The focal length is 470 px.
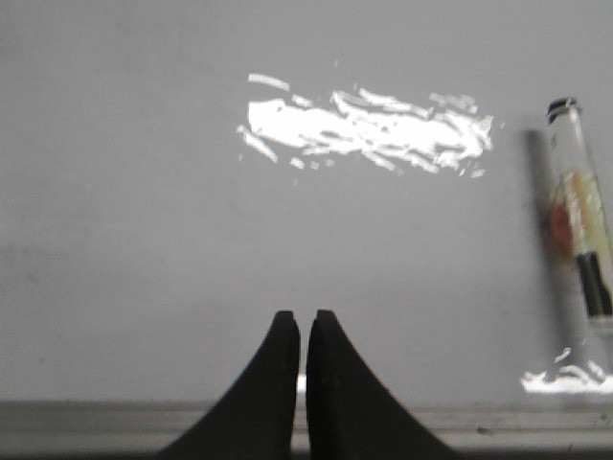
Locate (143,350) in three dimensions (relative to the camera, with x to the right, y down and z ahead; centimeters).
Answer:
(-6.6, 5.6, 19.3)

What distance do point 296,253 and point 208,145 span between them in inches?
2.56

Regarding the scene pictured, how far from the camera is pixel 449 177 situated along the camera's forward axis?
23.3 cm

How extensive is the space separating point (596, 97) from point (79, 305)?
27.8cm

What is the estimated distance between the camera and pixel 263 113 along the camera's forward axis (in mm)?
228

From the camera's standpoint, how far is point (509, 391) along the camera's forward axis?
0.684 feet

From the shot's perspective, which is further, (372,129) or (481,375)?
(372,129)

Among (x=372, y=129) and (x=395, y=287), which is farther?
(x=372, y=129)

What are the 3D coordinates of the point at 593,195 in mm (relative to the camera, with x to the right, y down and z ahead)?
(131, -7, 219)

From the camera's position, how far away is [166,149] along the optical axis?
0.710 feet

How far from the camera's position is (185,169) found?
215mm

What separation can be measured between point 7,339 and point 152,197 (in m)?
0.078

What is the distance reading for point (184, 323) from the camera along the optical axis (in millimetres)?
197

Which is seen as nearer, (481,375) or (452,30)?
(481,375)

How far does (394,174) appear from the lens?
0.753 feet

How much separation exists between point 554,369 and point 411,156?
0.116 metres

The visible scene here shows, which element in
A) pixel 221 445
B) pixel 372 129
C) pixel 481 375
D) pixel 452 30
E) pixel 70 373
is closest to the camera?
pixel 221 445

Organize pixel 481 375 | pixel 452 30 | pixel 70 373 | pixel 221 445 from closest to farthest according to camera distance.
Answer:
pixel 221 445
pixel 70 373
pixel 481 375
pixel 452 30

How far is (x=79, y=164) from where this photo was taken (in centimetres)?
20.9

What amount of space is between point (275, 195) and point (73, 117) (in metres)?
0.097

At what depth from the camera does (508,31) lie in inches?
10.42

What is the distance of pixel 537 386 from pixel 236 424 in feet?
0.614

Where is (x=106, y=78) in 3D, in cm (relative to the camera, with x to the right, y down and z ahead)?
(-9.3, -6.2, 22.1)
